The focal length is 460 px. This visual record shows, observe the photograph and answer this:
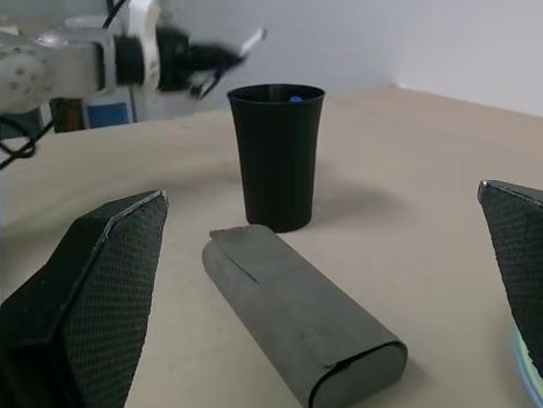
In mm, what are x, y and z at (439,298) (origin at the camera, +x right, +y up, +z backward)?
(106, -59, -294)

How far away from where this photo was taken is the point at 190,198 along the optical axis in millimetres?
453

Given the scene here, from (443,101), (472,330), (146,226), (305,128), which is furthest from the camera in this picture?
(443,101)

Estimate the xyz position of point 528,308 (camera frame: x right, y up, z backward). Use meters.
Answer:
(0.045, -0.018, -0.082)

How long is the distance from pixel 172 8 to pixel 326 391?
1.074 ft

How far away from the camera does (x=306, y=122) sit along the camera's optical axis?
36.3cm

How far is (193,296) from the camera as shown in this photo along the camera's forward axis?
0.315m

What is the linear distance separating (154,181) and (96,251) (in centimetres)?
43.9

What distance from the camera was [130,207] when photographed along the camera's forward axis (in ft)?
0.277

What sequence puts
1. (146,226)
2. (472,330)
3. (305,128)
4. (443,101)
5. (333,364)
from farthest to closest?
1. (443,101)
2. (305,128)
3. (472,330)
4. (333,364)
5. (146,226)

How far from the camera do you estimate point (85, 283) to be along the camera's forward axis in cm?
6.4

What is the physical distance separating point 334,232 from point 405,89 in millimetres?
584

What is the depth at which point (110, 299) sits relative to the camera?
2.82 inches

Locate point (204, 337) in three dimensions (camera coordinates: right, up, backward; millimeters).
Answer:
(-38, -77, -277)

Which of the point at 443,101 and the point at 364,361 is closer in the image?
the point at 364,361

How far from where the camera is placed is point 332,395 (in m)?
0.216

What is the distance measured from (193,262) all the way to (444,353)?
0.604 feet

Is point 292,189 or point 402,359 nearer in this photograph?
point 402,359

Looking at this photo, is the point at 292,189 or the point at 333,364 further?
the point at 292,189

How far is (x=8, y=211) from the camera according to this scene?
0.449 m

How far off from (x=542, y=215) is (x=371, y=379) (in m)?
0.171

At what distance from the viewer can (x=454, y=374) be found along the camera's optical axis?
0.781 feet

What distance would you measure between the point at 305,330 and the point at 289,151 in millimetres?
173
